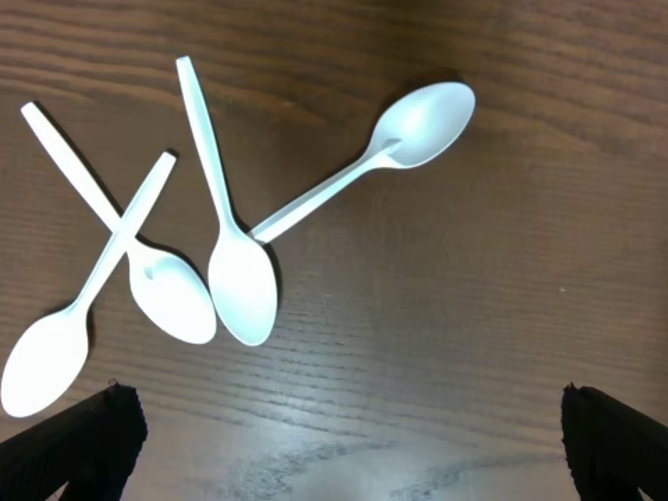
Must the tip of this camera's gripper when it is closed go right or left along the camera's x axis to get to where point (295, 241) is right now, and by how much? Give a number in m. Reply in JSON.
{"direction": "left", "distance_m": 0.024}

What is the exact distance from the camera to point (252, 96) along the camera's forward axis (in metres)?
0.261

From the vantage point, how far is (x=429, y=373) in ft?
0.867

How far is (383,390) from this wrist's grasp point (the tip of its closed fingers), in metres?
0.179

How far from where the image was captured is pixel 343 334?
26.4 centimetres

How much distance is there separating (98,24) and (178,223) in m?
0.123

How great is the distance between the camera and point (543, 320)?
26.2 centimetres

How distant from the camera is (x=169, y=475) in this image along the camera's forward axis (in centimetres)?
26.9

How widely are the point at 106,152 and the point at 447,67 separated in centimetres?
20.3

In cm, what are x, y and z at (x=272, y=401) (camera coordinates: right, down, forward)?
(-3.6, 8.9, 26.6)

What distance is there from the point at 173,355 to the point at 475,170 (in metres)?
0.206

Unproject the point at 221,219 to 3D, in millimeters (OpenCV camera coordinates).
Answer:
(-64, -18, 260)

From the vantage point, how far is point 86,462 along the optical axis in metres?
0.079

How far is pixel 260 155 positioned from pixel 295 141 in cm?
2.2

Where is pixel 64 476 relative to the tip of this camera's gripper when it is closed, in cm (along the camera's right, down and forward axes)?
(-4.5, 0.3, -2.2)

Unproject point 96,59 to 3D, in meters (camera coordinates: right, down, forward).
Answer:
(-0.136, -0.110, 0.262)

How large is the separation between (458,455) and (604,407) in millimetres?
210

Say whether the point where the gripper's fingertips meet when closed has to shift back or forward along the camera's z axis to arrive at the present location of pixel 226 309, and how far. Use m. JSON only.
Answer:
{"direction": "forward", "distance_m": 0.164}

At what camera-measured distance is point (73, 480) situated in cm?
7.7

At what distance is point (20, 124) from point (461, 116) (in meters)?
0.251

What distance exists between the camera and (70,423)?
2.97 inches

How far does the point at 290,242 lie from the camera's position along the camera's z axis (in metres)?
0.263
